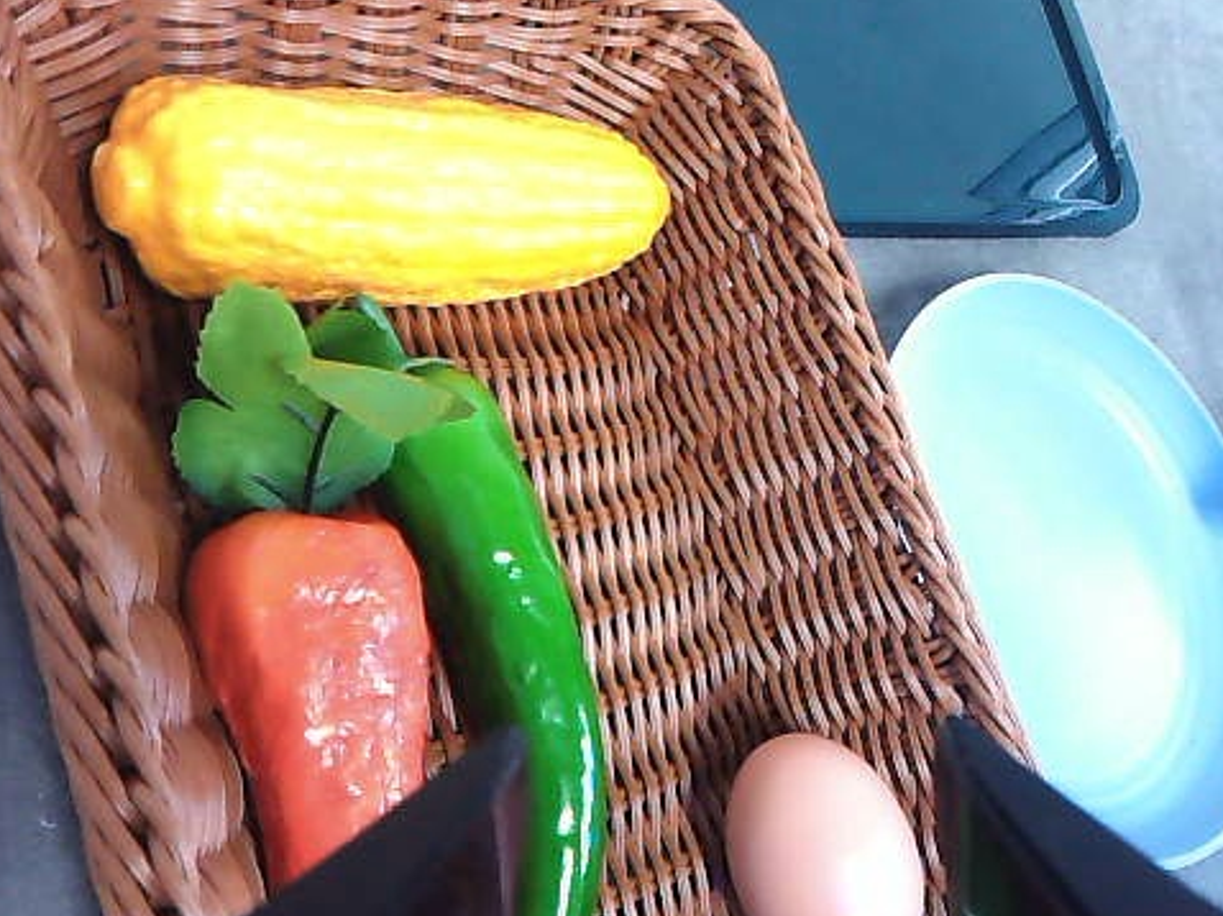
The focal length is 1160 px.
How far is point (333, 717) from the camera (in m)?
0.213
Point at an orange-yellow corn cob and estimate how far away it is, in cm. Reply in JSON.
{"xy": [379, 188], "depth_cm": 23.9}
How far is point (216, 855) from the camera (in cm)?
19.6
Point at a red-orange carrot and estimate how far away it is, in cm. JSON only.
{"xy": [315, 666], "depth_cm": 21.1}
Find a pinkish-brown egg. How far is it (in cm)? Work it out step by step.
Position in the image: (827, 858)
Edge pixels: (733, 886), (916, 840)
Size in pixels = sqrt((916 - 733)^2 + (886 - 840)^2) = 189 px
True size: about 4.4 cm
Depth = focal length * true size / size in pixels = 1160 * 4.4 / 189 = 27.0 cm
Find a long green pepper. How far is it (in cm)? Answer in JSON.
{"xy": [510, 628], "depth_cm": 24.3}
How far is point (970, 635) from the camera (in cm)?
28.9
